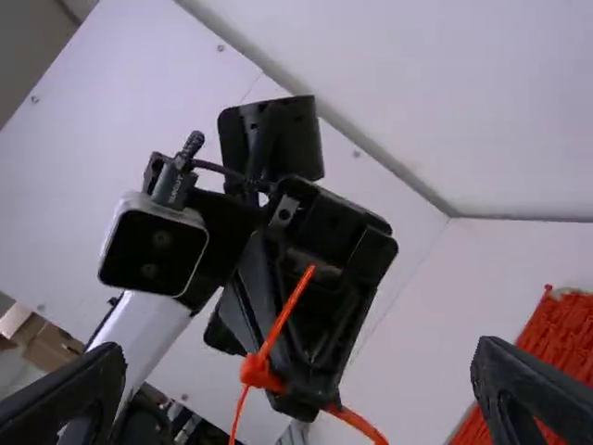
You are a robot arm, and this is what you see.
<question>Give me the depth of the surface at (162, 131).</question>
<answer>Estimated at 85.0 cm.</answer>
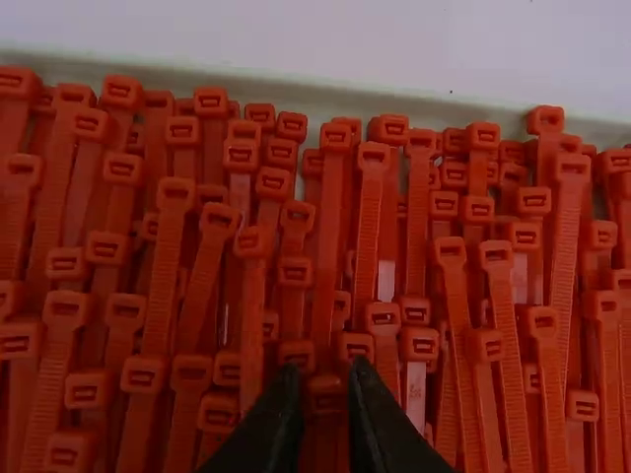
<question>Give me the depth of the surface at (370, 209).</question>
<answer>Estimated at 10.8 cm.</answer>
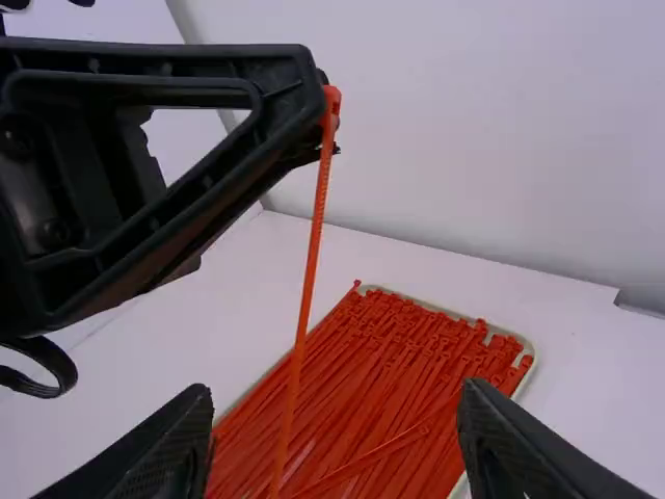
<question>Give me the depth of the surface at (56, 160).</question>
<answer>Estimated at 9.1 cm.</answer>
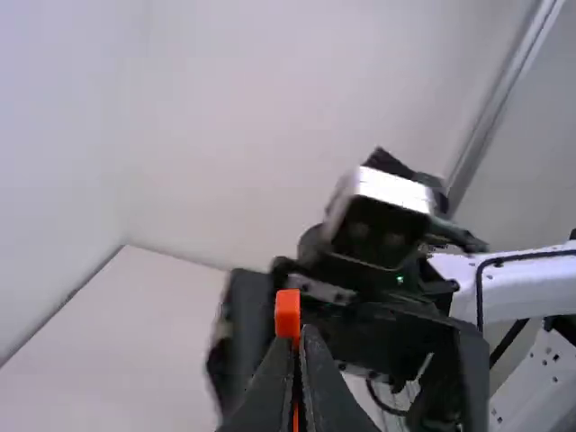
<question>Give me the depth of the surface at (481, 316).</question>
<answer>Estimated at 30.5 cm.</answer>
